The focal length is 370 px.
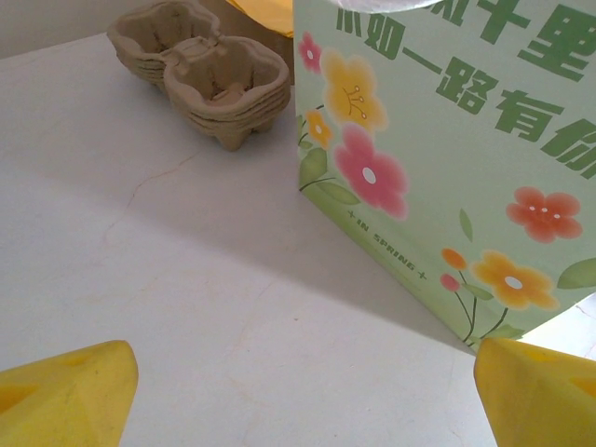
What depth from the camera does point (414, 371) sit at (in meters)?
0.26

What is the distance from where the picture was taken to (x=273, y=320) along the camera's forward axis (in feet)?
0.92

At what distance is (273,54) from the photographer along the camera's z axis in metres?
0.35

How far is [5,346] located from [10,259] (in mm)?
78

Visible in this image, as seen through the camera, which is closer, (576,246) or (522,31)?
(522,31)

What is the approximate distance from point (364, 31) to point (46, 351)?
30.0 centimetres

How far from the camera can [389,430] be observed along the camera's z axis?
0.24 meters

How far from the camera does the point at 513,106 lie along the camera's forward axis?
0.453ft

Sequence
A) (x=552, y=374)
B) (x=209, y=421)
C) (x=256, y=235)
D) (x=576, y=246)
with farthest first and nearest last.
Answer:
(x=256, y=235) → (x=209, y=421) → (x=576, y=246) → (x=552, y=374)

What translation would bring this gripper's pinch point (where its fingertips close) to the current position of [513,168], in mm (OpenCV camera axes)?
(89, -58, 60)

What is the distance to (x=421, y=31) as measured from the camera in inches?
5.91

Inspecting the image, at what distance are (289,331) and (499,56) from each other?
21.8 cm

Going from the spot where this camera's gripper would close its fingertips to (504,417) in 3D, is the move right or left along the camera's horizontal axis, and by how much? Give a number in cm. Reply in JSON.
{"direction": "right", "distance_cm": 4.5}

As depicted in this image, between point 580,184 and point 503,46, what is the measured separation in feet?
0.20

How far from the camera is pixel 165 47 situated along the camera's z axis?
1.397ft

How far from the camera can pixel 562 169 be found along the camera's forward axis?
0.452ft

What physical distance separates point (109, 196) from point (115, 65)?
8.49 inches

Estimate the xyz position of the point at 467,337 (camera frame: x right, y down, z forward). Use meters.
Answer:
(0.123, 0.083, 0.264)

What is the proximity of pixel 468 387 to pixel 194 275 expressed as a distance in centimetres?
22.3

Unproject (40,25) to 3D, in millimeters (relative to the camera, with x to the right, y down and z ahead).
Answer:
(-345, -264, 486)

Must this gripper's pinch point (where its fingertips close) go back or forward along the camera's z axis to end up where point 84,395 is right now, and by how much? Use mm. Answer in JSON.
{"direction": "back", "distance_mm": 20}

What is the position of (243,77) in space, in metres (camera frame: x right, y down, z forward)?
(-0.057, -0.151, 0.380)

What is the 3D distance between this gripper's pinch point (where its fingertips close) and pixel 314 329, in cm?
18.9

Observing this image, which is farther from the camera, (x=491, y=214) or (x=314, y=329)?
(x=314, y=329)

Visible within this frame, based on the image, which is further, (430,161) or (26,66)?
(26,66)

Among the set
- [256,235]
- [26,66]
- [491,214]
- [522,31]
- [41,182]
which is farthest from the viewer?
[26,66]

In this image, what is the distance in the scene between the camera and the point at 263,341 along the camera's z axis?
27.1cm
